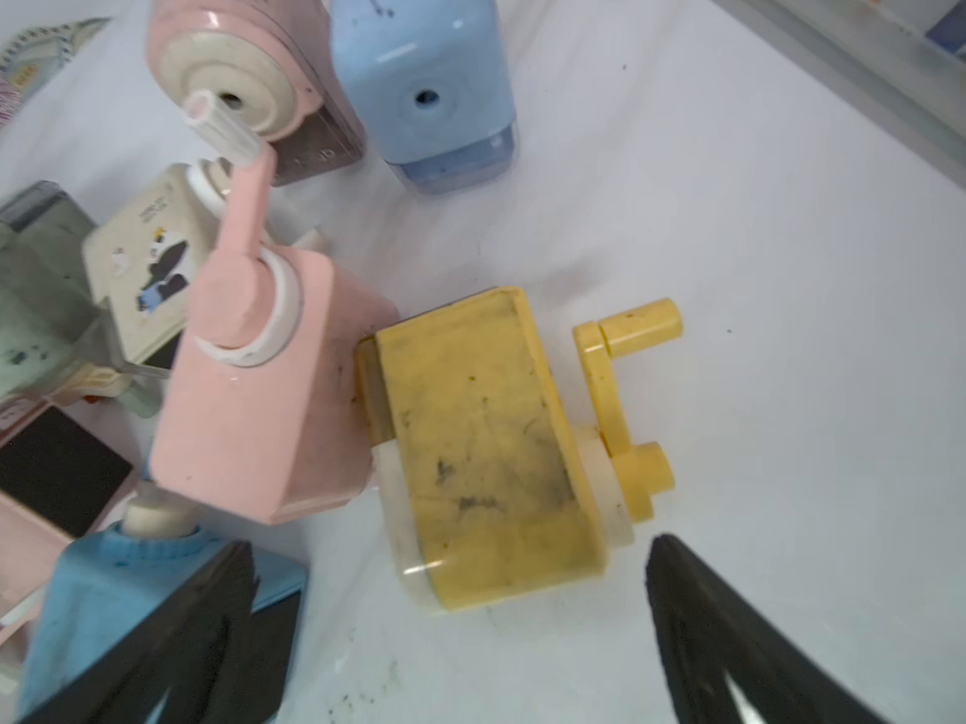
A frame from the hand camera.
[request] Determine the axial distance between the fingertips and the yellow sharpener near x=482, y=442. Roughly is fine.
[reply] 3cm.
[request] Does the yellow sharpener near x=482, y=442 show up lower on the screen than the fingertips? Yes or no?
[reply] No.
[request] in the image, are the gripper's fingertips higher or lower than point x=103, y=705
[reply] Higher.
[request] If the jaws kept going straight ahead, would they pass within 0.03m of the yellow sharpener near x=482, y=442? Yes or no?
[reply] Yes.
